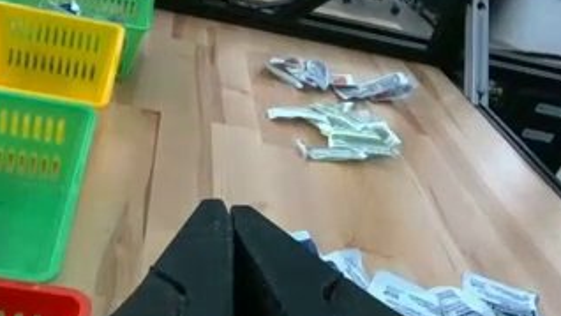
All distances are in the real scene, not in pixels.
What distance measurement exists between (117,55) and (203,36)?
0.25 metres

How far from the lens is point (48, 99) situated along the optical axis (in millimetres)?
346

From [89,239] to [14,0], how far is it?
0.32 metres

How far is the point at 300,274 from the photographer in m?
0.08

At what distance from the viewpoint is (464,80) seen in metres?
0.76

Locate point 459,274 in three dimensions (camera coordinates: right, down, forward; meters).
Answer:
(0.126, 0.084, 0.445)

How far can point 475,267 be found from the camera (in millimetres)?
459

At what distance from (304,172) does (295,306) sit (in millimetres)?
432

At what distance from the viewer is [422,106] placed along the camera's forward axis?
2.235 feet

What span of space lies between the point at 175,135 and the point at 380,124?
0.22m

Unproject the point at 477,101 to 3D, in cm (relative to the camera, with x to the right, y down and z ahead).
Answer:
(23.5, -7.0, 74.4)

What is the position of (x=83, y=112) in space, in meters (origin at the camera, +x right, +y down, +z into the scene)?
(-0.125, -0.029, 0.348)

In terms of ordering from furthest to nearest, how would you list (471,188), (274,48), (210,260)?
1. (274,48)
2. (471,188)
3. (210,260)

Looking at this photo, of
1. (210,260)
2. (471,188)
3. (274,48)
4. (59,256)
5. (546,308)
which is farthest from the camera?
(274,48)

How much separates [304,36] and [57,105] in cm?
48.1

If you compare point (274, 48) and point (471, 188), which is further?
point (274, 48)

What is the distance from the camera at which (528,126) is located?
894 mm

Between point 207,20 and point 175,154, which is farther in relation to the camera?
point 207,20

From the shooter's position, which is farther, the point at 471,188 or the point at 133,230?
the point at 471,188

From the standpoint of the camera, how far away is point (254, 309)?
0.08 meters

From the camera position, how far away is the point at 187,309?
6.6cm

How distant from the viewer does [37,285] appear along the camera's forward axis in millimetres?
218

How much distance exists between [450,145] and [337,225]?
0.22 m
